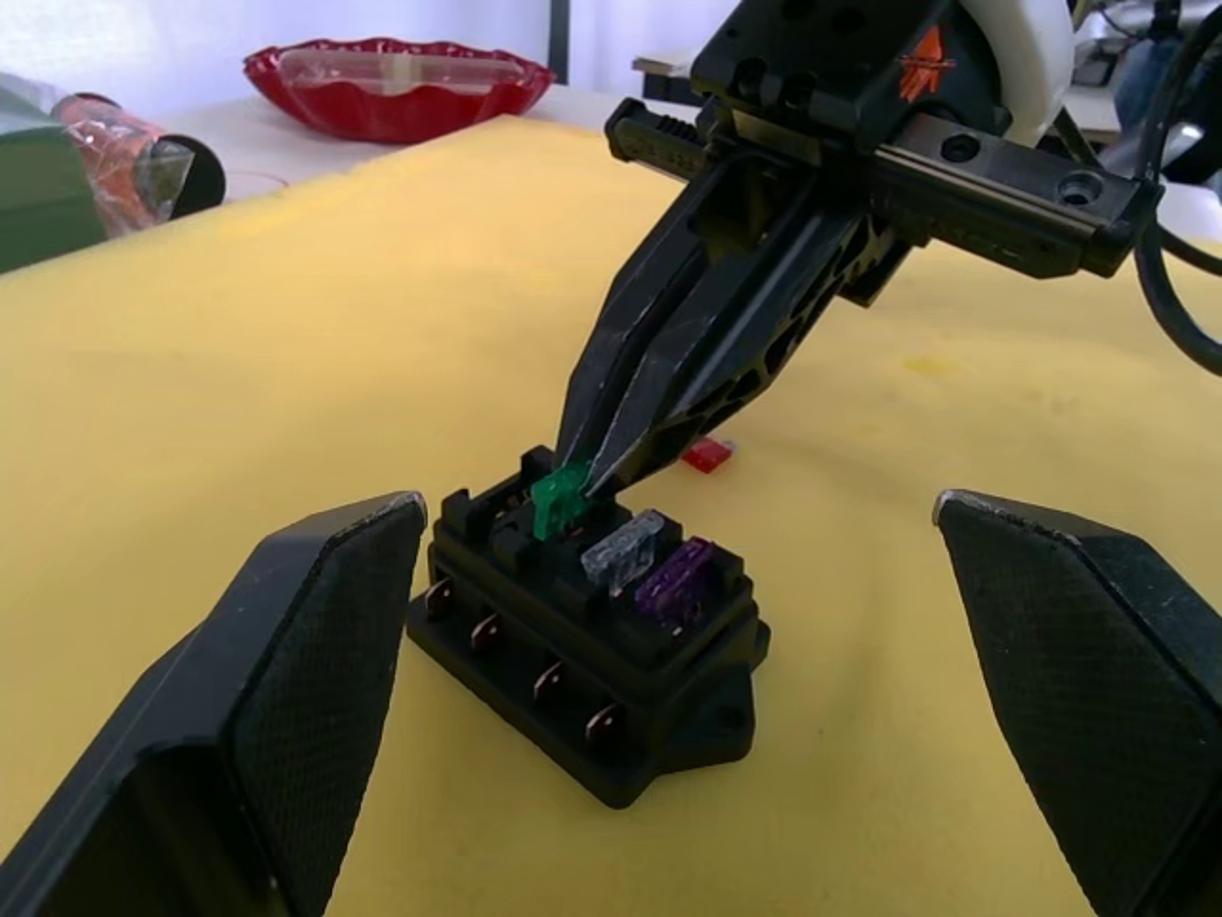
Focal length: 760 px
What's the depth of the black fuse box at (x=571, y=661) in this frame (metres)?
Its depth is about 0.15 metres.

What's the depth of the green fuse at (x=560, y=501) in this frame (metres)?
Its depth is about 0.15 metres.

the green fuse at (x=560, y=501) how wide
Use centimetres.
I'd put it at 1 centimetre.

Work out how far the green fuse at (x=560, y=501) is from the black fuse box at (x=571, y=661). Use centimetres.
About 3 centimetres.

